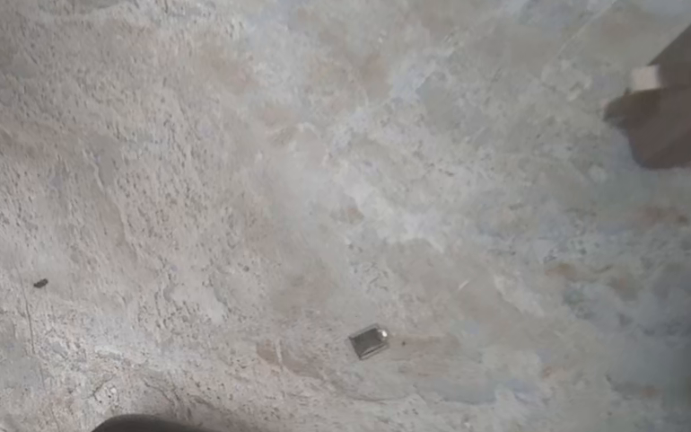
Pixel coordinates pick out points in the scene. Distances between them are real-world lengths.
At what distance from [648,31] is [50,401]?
224mm

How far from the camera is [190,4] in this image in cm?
23.2

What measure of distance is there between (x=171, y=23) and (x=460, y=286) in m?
0.131

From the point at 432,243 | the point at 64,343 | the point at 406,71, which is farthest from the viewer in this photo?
the point at 406,71

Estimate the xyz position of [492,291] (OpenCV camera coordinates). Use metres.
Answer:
(0.043, 0.024, 0.212)

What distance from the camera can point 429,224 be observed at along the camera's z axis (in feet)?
0.711

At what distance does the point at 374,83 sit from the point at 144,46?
0.081 meters

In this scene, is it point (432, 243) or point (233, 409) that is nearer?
point (233, 409)

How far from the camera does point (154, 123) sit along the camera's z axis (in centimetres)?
21.4

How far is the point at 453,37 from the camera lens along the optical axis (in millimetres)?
242

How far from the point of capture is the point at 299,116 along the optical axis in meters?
0.223

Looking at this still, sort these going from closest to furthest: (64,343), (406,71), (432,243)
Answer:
1. (64,343)
2. (432,243)
3. (406,71)

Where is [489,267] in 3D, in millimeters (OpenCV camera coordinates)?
(43, 17, 215)

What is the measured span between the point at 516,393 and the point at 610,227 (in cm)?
5.8

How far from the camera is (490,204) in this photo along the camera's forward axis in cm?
22.3

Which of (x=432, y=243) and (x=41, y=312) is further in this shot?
(x=432, y=243)

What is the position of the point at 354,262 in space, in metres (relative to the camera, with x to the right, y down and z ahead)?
(0.002, 0.015, 0.208)

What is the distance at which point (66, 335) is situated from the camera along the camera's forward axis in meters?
0.182

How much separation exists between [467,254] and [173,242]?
0.094 metres

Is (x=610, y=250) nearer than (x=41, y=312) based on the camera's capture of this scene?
No

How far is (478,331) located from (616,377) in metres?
0.041

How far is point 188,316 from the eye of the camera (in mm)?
192

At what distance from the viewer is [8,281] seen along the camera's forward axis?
0.607 feet
